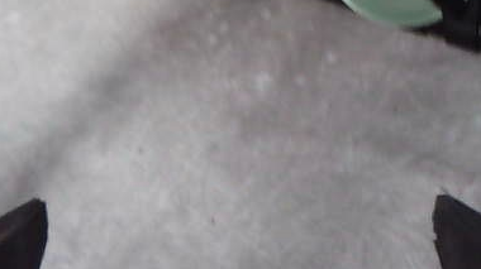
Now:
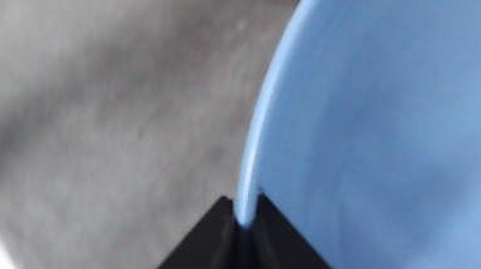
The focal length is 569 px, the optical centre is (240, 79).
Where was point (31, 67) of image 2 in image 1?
[40, 114]
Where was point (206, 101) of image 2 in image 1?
[198, 104]
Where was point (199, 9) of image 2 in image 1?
[185, 24]
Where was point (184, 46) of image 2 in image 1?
[174, 60]
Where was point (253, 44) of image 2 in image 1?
[237, 42]
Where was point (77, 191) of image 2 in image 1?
[86, 217]
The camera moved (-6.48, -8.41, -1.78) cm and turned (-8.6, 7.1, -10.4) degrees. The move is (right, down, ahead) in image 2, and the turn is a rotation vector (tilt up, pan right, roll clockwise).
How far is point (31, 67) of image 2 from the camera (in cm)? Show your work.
Same point in image 1: (40, 114)
Lens distortion: small
Corrected for the turn = (40, 114) rotated by (8.6, -7.1, 10.4) degrees = (-40, -17)
Parallax in y = -17 − 67 = -84 px
Pixels from centre = -17 − 79 = -96 px
Depth = (focal length × move down − pixels from centre × move ahead) ÷ parallax = (569 × (-8.41) − (-96) × (-1.78)) ÷ (-84) = (-4785.29 − 170.88) ÷ (-84) = -4956.17 ÷ (-84) = 59.0 cm
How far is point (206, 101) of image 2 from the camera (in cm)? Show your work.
Same point in image 1: (198, 104)
Lens distortion: small
Corrected for the turn = (198, 104) rotated by (8.6, -7.1, 10.4) degrees = (130, 4)
Parallax in y = 4 − 101 = -97 px
Pixels from centre = 4 − 79 = -75 px
Depth = (focal length × move down − pixels from centre × move ahead) ÷ parallax = (569 × (-8.41) − (-75) × (-1.78)) ÷ (-97) = (-4785.29 − 133.5) ÷ (-97) = -4918.79 ÷ (-97) = 50.7 cm
